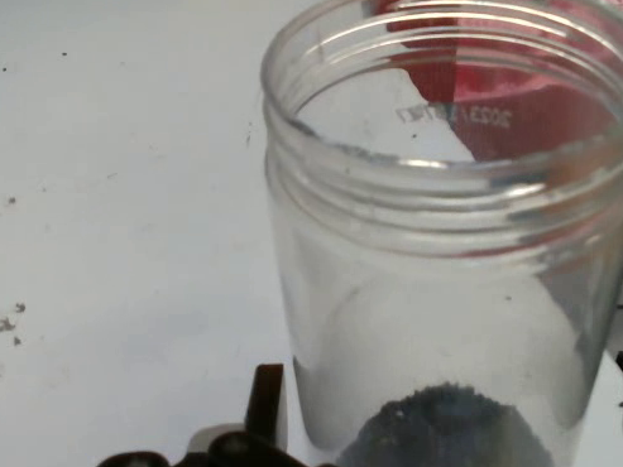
[INFO] the spot at column 240, row 41 camera distance: 0.515 meters
[INFO] camera range gap the spot at column 17, row 210 over the spot at column 248, row 299: 0.065 meters
[INFO] Euclidean distance the spot at column 17, row 210 to the spot at column 19, row 141: 0.066 meters
[INFO] less depth (the spot at column 143, row 333 vs the spot at column 234, row 118): the spot at column 143, row 333
[INFO] distance camera to the spot at column 19, row 141: 0.446 meters
